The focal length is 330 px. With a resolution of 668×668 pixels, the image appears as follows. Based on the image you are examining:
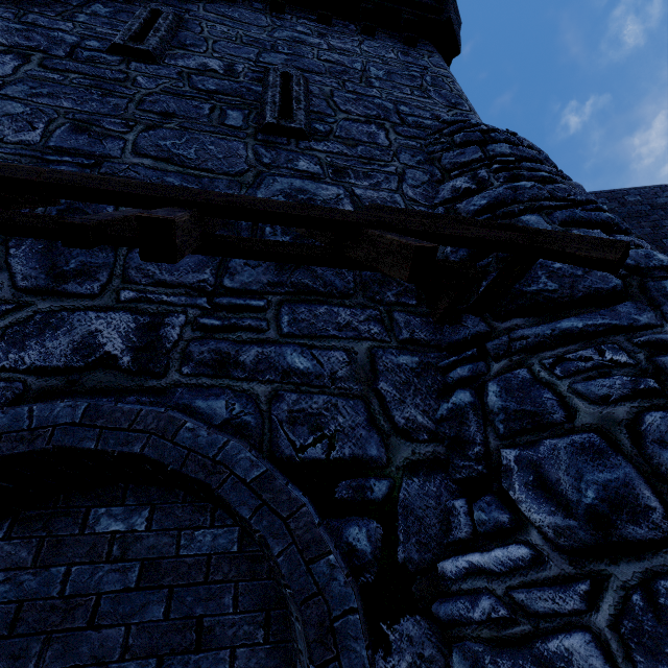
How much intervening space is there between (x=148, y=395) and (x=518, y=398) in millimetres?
2508

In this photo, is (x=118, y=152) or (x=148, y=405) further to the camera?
(x=118, y=152)

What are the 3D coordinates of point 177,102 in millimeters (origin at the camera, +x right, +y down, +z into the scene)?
(-2006, -2972, 4293)

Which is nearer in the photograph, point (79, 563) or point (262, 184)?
point (79, 563)

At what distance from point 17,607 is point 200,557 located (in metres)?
1.16

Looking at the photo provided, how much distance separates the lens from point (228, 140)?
13.3 ft

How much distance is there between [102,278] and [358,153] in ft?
11.4

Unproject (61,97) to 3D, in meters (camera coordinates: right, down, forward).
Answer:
(-3.14, -2.72, 3.84)

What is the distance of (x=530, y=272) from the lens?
2877 millimetres

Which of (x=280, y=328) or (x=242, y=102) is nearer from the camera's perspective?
(x=280, y=328)

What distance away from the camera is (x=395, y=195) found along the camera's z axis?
4.13 meters

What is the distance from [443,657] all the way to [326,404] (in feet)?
4.97

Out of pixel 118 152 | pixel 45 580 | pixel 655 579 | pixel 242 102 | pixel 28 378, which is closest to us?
pixel 655 579

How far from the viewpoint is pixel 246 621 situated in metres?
2.45

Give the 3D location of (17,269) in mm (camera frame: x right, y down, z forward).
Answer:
(-2395, -485, 2525)

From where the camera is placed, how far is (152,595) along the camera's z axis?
243 centimetres

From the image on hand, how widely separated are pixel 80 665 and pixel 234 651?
0.96 m

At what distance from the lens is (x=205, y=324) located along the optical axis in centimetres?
260

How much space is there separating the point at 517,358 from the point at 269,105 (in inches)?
175

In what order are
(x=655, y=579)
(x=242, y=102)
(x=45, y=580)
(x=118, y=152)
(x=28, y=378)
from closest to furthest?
(x=655, y=579), (x=28, y=378), (x=45, y=580), (x=118, y=152), (x=242, y=102)

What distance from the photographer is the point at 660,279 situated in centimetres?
277

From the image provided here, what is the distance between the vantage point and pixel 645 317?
2.34 m

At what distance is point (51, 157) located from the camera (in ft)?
10.7
